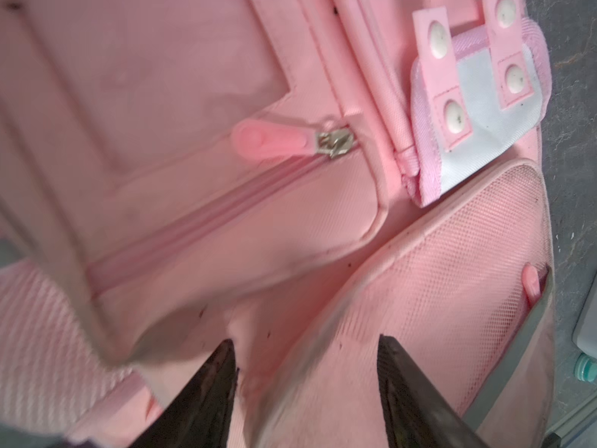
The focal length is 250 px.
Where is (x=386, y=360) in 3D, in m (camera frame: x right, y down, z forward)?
(0.029, 0.042, 0.085)

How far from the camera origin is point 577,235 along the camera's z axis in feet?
1.22

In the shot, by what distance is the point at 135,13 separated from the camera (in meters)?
0.09

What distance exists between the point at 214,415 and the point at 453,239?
0.15m

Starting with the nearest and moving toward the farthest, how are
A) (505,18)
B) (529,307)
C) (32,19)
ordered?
1. (32,19)
2. (505,18)
3. (529,307)

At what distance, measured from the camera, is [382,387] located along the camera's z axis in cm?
8.7

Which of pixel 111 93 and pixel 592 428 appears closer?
pixel 111 93

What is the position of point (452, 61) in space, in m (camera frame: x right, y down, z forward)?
(0.080, -0.079, 0.126)

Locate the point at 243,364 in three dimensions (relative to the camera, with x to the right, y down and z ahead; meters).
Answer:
(-0.027, 0.064, 0.127)

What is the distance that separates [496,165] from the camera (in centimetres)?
16.6

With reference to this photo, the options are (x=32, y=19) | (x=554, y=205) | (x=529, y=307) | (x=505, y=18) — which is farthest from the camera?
(x=554, y=205)

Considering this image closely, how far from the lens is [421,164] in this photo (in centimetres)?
12.8

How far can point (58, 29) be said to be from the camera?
0.08m

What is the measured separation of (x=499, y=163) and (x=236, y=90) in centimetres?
17.6

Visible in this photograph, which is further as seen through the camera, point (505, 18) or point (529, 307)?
point (529, 307)

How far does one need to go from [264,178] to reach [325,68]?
0.169ft

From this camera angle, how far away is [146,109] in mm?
95

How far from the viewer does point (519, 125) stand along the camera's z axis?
15.9cm

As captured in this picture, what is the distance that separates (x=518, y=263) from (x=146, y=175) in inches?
9.86

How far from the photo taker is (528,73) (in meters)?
0.16

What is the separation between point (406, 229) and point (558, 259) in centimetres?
39.1

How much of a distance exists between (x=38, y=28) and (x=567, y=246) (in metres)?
0.57
